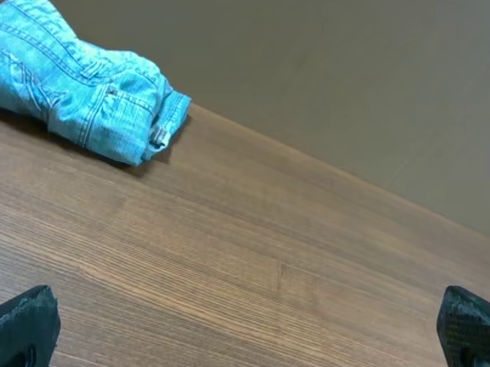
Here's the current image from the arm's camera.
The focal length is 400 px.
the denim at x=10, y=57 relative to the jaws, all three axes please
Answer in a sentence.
The move is 23.7 cm to the left, 0.0 cm up and 32.0 cm forward.
